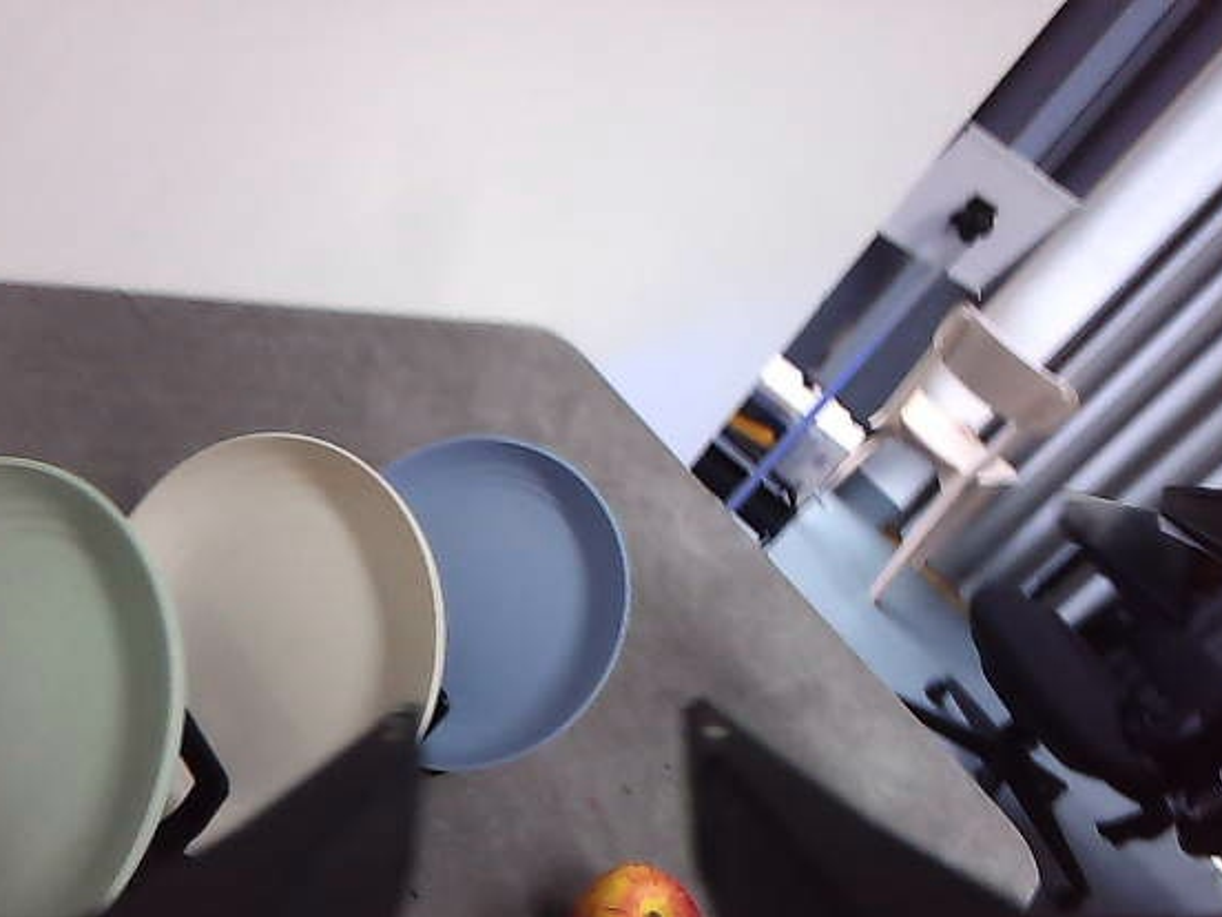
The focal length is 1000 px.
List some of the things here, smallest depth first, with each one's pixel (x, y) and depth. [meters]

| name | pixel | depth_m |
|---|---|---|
| beige plate | [306, 592] | 0.480 |
| blue plate | [530, 557] | 0.588 |
| wooden chair | [1028, 399] | 2.320 |

